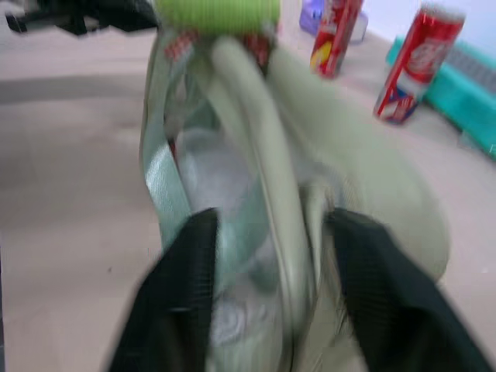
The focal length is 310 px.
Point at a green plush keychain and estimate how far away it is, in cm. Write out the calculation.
Location: (231, 17)
Edge pixels: (162, 17), (278, 17)
Apparent span = 278 − 162 = 116 px
Actual span ≈ 5.3 cm
Distance = focal length × actual span / apparent span = 310 × 5.3 / 116 = 14.2 cm
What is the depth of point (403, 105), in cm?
41.5
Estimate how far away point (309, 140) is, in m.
0.127
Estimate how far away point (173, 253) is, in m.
0.072
